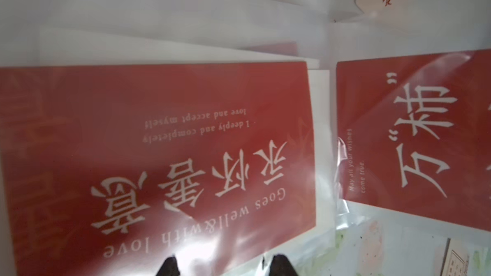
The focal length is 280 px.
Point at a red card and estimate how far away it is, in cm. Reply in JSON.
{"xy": [155, 151], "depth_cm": 11.4}
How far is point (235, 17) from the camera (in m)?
0.154
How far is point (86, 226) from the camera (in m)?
0.101
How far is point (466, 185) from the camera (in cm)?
14.5
